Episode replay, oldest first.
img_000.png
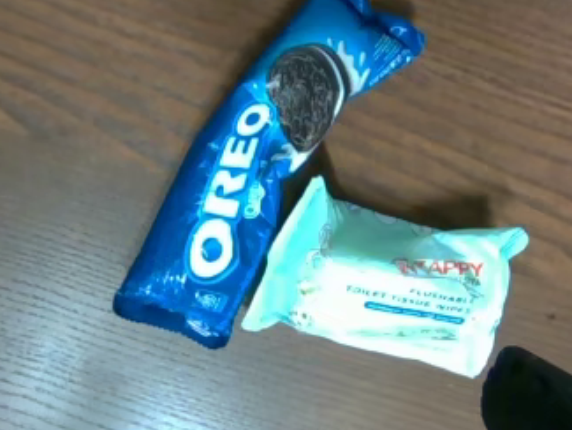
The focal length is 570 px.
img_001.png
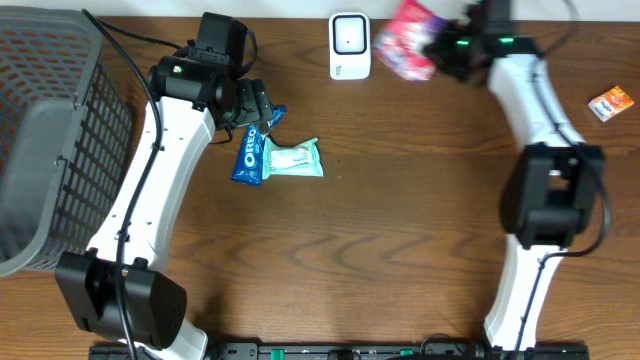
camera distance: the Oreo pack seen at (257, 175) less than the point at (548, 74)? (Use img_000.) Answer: Yes
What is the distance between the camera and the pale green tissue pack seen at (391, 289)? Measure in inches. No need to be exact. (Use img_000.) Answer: About 11 in
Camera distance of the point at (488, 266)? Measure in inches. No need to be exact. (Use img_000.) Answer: About 11 in
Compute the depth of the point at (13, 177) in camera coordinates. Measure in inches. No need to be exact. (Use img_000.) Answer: About 11 in
